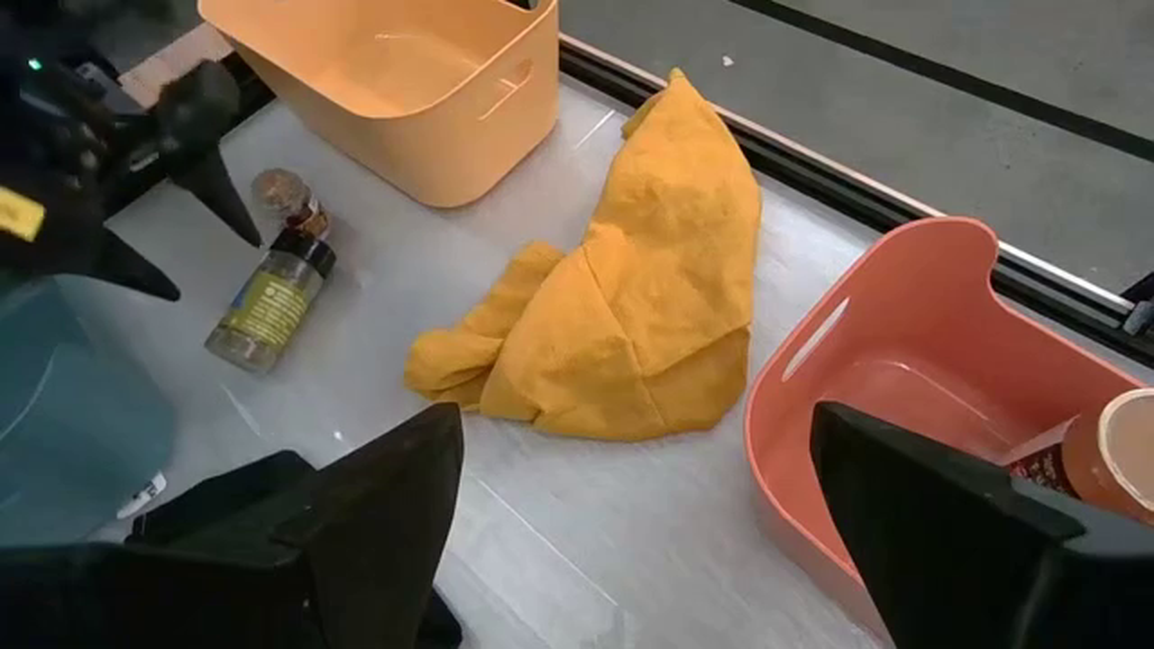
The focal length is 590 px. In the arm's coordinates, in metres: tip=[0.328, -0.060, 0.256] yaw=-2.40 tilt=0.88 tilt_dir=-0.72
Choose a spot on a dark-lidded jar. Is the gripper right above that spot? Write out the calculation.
Dark-lidded jar: pixel (249, 336)
Going straight down, the gripper lands at: (667, 578)
Gap right in the image ≈ -0.280 m
Gap up in the image ≈ 0.155 m
Image right, in the arm's axes = (cos(yaw), sin(yaw)) = (cos(-2.40), sin(-2.40)) = (-0.737, -0.675)
Image up, in the arm's axes = (-sin(yaw), cos(yaw)) = (0.675, -0.737)
Move = gap right * image right + gap up * image up = -0.280 * (-0.737, -0.675) + 0.155 * (0.675, -0.737) = (0.311, 0.075) m
New position = tip + move = (0.328, -0.060) + (0.311, 0.075) = (0.639, 0.015) m
Distance to move = sqrt(0.311^2 + 0.075^2) = 0.320 m
Lined up (within 0.02 m)? 0.320 >= 0.02, so no
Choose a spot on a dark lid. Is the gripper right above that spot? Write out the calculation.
Dark lid: pixel (294, 242)
Going straight down, the gripper lands at: (667, 578)
Gap right in the image ≈ -0.264 m
Gap up in the image ≈ 0.232 m
Image right, in the arm's axes = (cos(yaw), sin(yaw)) = (cos(-2.40), sin(-2.40)) = (-0.737, -0.675)
Image up, in the arm's axes = (-sin(yaw), cos(yaw)) = (0.675, -0.737)
Move = gap right * image right + gap up * image up = -0.264 * (-0.737, -0.675) + 0.232 * (0.675, -0.737) = (0.351, 0.007) m
New position = tip + move = (0.328, -0.060) + (0.351, 0.007) = (0.679, -0.053) m
Distance to move = sqrt(0.351^2 + 0.007^2) = 0.351 m
Lined up (within 0.02 m)? 0.351 >= 0.02, so no
